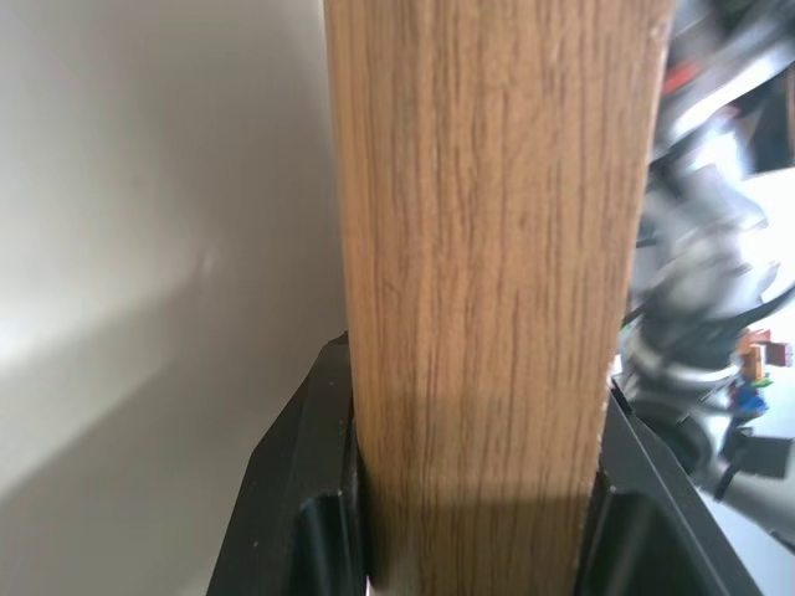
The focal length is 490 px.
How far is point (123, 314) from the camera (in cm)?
8.2
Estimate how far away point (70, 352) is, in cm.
7.5
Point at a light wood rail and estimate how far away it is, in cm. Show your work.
Location: (492, 248)
Edges: (345, 298), (625, 298)
Apparent size = 625 − 345 = 280 px
Real size ≈ 3.0 cm
Depth = focal length × real size ÷ apparent size = 490 × 3.0 ÷ 280 = 5.2 cm
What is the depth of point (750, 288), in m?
0.259
